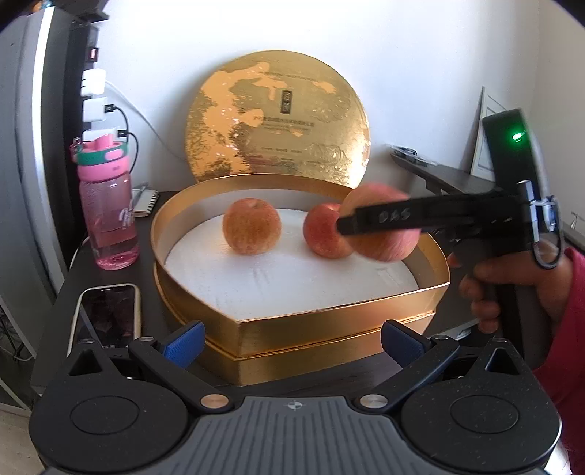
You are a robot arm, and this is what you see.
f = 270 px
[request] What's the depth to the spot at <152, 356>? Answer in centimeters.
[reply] 7.8 cm
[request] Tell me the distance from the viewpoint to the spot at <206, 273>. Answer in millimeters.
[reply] 315 mm
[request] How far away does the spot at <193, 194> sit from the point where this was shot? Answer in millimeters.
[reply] 370 mm
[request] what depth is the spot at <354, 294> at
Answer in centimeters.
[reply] 33.2 cm
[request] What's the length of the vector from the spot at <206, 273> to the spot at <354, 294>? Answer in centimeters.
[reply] 18.4 cm
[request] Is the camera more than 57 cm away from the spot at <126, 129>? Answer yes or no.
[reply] No
